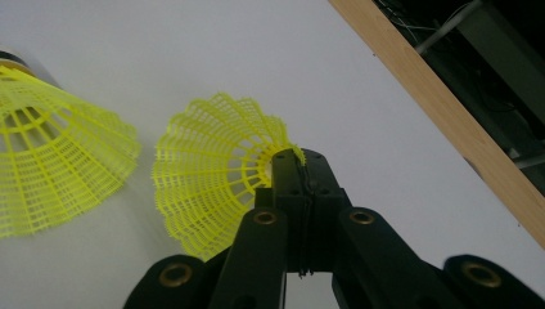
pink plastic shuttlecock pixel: not in the image
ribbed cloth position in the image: not in this picture
the held shuttlecock depth from viewpoint: 5.4 inches
line length the surface at (45, 209) to the surface at (125, 251): 1.5 inches
